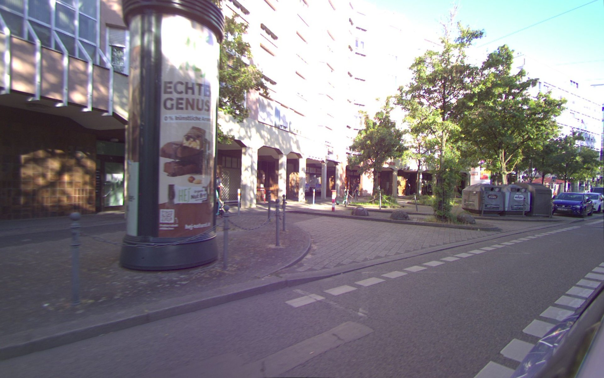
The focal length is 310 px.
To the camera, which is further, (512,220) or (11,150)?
(512,220)

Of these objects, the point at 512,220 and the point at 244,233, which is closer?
the point at 244,233

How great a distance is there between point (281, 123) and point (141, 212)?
15.8m

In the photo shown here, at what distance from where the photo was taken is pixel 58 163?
1078cm

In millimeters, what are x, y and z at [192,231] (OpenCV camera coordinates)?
(-1756, 750, 5227)

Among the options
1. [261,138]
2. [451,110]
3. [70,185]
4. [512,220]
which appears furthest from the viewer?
[261,138]

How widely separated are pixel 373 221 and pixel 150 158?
30.7ft

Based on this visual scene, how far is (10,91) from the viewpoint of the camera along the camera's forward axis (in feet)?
26.1

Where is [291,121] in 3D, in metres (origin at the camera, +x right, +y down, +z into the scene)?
(-0.45, -4.19, 21.36)

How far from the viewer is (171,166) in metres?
5.01

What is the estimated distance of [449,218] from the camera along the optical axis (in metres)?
12.8

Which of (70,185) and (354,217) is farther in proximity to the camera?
(354,217)

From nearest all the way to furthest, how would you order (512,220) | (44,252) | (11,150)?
(44,252), (11,150), (512,220)

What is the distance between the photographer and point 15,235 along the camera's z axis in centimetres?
725

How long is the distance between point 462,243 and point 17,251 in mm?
10242

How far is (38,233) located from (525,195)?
20.4 meters

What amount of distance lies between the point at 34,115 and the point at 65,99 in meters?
2.58

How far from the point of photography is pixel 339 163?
30.8 metres

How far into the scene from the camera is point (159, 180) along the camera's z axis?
4.95 meters

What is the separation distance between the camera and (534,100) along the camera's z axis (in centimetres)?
1774

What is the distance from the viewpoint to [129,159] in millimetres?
5236

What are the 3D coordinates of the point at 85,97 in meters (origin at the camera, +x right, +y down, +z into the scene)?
(-6.25, -2.48, 9.18)

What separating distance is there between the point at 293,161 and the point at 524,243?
19965 mm
